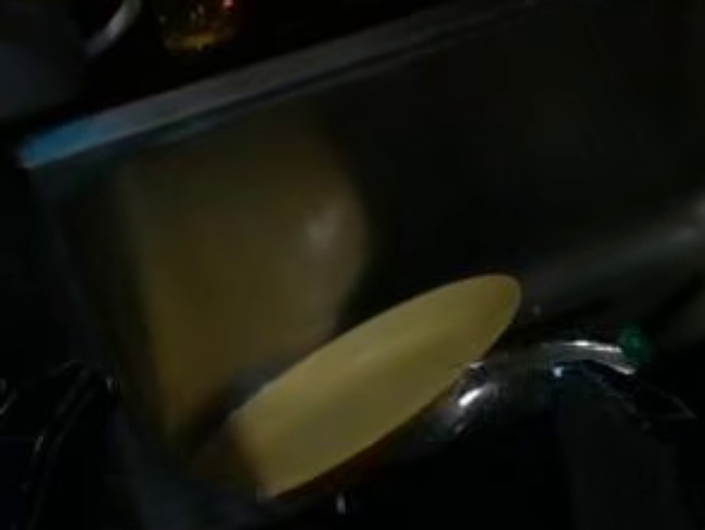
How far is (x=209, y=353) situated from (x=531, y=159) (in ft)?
0.786

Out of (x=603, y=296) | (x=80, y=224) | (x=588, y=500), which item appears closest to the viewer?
(x=588, y=500)

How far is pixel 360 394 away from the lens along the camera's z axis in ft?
1.769

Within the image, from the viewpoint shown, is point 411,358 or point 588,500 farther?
point 411,358

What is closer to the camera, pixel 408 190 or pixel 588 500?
pixel 588 500

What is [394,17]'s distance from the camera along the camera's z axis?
1.946ft

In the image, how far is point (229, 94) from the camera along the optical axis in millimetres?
557

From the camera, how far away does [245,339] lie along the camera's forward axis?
22.90 inches

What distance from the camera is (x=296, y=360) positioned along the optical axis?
0.606 meters

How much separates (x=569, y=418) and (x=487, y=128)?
0.516 metres

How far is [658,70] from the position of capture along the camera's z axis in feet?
2.106

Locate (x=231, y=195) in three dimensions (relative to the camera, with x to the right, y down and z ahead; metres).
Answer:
(-0.069, -0.041, 0.557)

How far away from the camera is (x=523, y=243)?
655 mm

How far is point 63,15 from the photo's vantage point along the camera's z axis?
515 millimetres

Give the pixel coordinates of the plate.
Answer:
[363, 384]

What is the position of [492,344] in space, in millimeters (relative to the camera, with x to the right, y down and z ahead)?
(67, 37, 477)

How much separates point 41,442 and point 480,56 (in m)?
0.540
